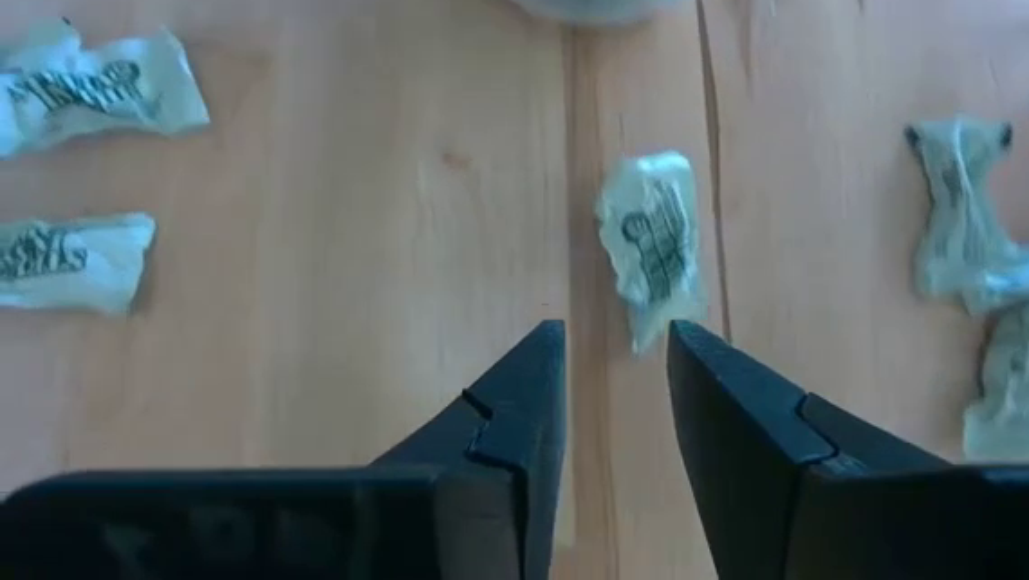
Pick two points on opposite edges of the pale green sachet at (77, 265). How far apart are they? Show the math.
Real span ≈ 2.4 cm
Endpoints: (77, 221), (77, 308)
Span in the image = 308 − 221 = 87 px
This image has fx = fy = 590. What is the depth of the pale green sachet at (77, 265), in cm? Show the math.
Depth = focal length × real span ÷ span in the image = 590 × 2.4 ÷ 87 = 16.3 cm
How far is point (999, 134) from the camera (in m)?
0.17
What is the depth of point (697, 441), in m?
0.09
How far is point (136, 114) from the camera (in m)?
0.16
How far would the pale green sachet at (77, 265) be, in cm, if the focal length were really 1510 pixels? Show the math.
Depth = focal length × real span ÷ span in the image = 1510 × 2.4 ÷ 87 = 41.7 cm
